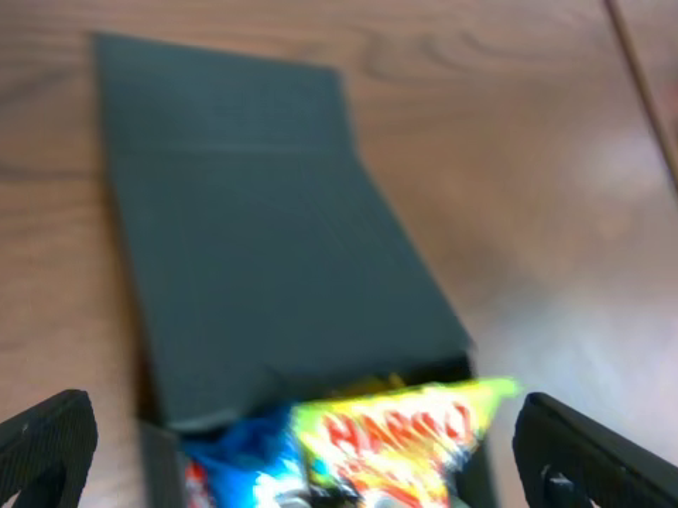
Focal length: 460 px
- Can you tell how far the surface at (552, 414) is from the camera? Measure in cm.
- 8.5 centimetres.
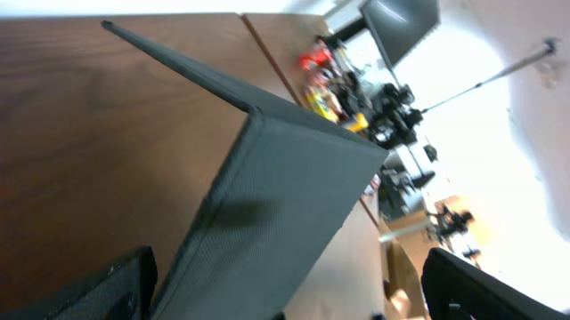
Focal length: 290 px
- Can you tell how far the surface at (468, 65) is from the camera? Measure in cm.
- 328.6 centimetres.
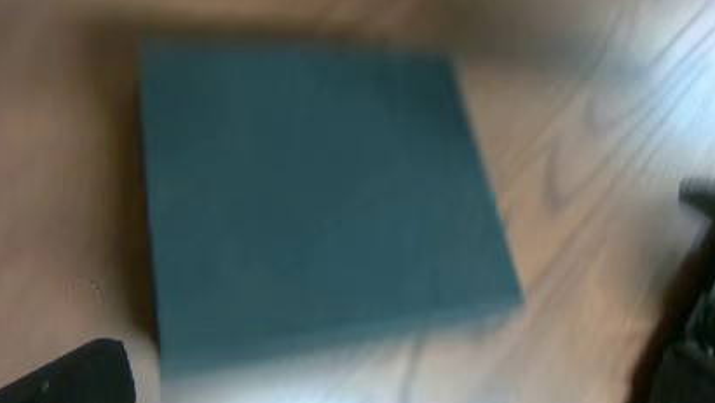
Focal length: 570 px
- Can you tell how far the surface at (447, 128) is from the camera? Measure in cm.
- 37.2 centimetres.
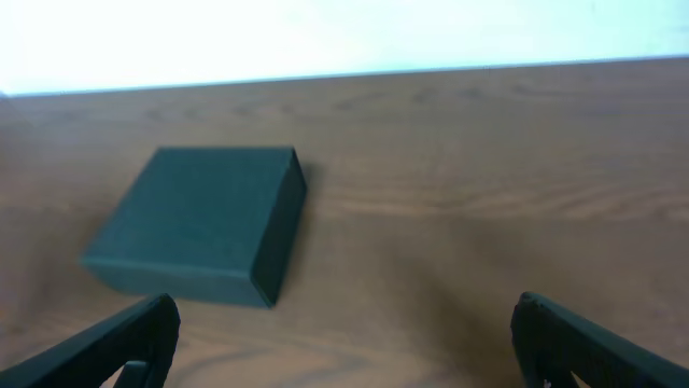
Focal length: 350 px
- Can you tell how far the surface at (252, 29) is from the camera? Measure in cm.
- 67.0 centimetres.
